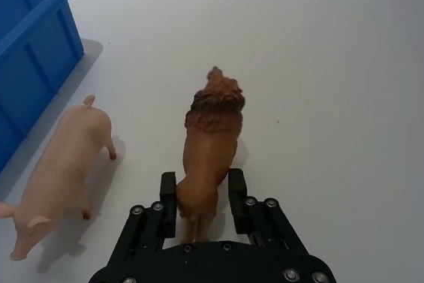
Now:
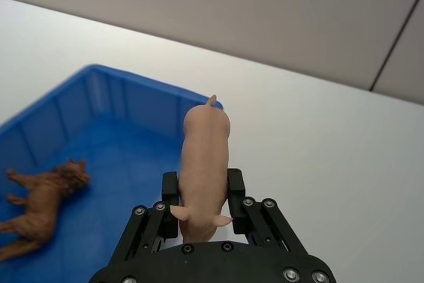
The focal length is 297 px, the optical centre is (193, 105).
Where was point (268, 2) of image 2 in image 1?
out of view
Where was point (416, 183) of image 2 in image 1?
[320, 39]
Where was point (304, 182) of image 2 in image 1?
[196, 60]
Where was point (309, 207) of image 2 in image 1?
[199, 84]
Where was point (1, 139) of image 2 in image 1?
out of view
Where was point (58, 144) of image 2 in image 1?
out of view
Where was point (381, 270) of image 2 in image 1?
[274, 128]
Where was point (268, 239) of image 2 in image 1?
on the gripper
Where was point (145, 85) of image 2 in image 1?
out of view
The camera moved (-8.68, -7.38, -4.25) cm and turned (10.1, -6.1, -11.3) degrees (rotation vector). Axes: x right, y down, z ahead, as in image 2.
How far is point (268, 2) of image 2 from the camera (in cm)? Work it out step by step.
Same point in image 1: out of view, so can't triangulate
Depth by eye ≈ 45.8 cm
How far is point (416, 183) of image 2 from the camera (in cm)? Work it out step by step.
Same point in image 1: (320, 39)
Lens distortion: small
Without the rotation = (320, 39) rotated by (-10.1, 6.1, 11.3) degrees = (363, 120)
Shift in y = 120 - 183 = -63 px
Pixels from centre = 120 - 105 = 15 px
Depth = (focal length · move down - pixels from centre · move ahead) / shift = (297 · (-7.38) - 15 · (-4.25)) / (-63) = (-2191.86 - (-63.75)) / (-63) = -2128.11 / (-63) = 33.8 cm
